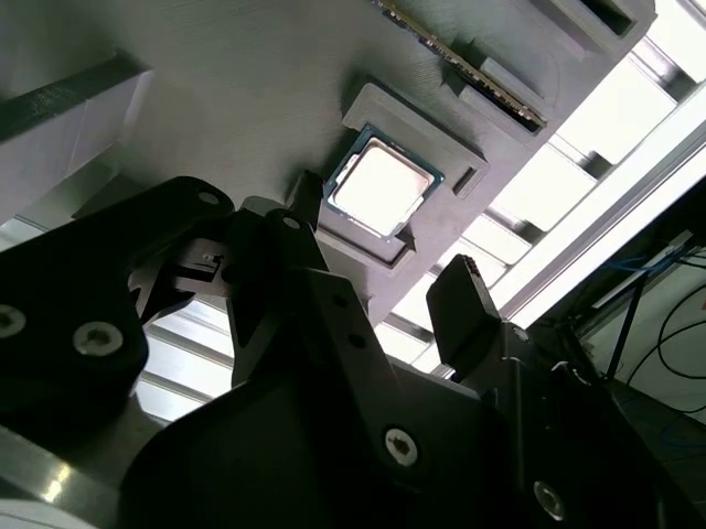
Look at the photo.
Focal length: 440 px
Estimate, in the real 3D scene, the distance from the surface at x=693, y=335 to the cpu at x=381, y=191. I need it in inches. Roughly 56.7 inches
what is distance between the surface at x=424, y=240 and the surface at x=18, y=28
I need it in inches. Roughly 6.8 inches
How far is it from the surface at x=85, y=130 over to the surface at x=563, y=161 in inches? Roughly 7.1 inches
